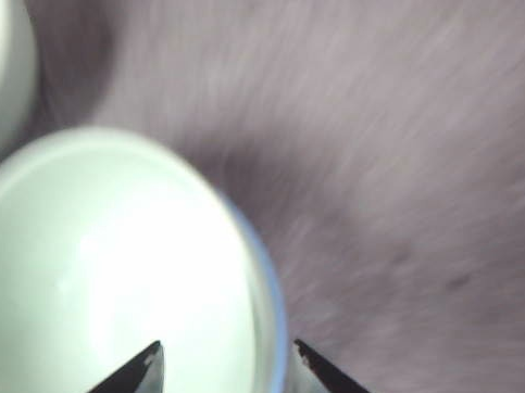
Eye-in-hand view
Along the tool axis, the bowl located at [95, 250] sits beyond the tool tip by 4 in.
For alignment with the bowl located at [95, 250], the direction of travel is left.
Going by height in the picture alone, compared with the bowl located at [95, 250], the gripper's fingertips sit lower.
